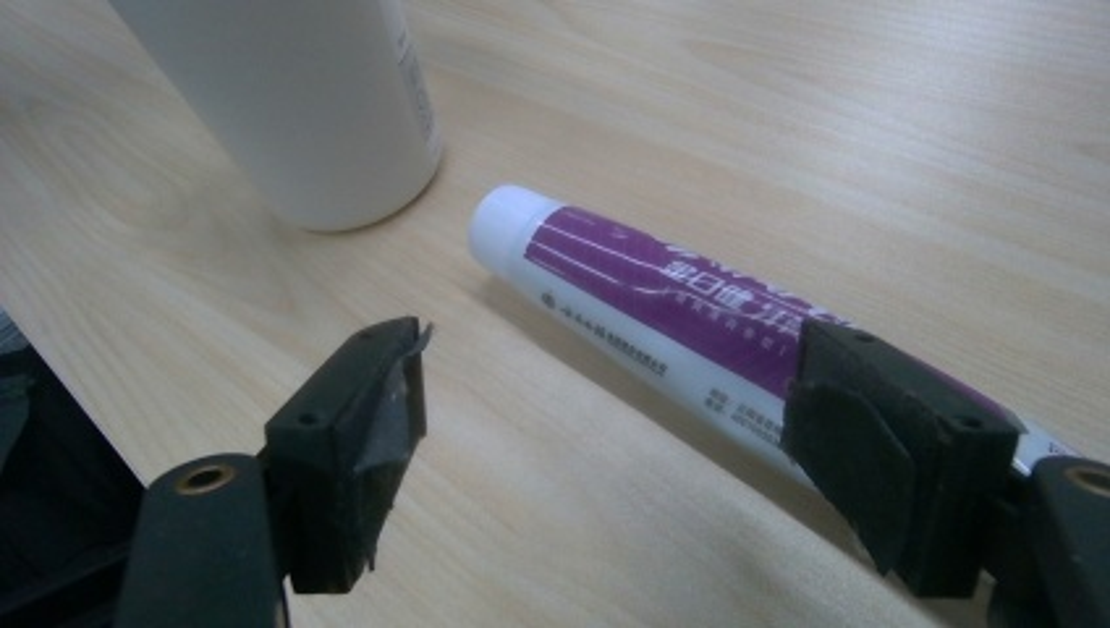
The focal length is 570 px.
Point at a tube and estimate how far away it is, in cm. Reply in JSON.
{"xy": [695, 323], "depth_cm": 13.4}
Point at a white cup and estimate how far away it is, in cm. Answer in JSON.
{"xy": [294, 71], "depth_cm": 15.7}
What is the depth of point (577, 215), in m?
0.156
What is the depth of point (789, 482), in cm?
13.7
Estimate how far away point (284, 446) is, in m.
0.067
